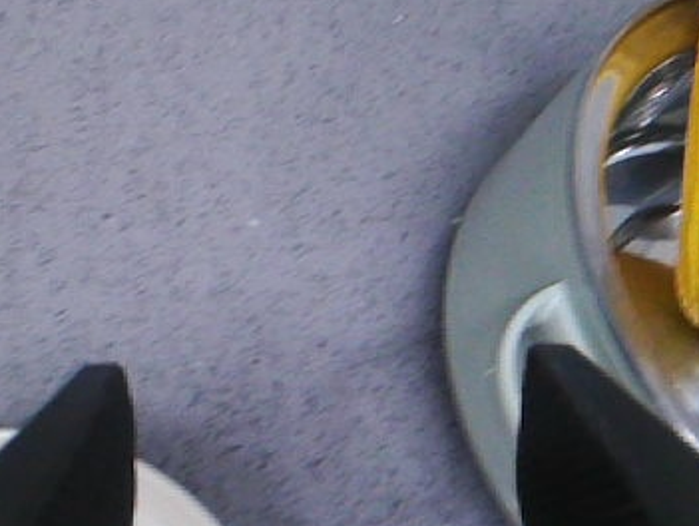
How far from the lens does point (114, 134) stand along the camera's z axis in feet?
1.438

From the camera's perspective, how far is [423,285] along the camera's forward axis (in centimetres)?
44.4

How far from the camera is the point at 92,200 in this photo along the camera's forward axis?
42.1 centimetres

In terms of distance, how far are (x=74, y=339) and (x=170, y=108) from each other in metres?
0.121

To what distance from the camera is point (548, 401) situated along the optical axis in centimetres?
10.9

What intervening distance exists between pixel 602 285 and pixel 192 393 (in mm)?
173

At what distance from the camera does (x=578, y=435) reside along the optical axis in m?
0.100

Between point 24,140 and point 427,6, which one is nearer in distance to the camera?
point 24,140

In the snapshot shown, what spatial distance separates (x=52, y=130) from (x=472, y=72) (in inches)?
8.44

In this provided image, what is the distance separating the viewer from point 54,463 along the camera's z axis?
0.299ft

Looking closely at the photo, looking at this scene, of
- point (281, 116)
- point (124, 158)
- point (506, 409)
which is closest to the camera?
point (506, 409)

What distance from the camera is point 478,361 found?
1.214ft

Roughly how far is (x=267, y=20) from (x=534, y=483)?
40.6 cm

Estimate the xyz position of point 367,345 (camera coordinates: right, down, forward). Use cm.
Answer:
(0.8, 3.5, 42.4)

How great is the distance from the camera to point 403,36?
1.665ft

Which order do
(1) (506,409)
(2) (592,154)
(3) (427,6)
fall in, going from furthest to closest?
(3) (427,6) → (2) (592,154) → (1) (506,409)

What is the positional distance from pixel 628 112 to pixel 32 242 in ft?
0.797

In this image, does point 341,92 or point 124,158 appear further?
point 341,92

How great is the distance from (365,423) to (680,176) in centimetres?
17.7

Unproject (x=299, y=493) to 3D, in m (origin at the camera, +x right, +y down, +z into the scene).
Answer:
(-0.019, 0.088, 0.389)

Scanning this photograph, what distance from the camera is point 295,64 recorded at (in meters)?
0.482

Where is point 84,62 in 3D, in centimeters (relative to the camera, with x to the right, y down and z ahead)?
(-12.4, -9.3, 45.1)
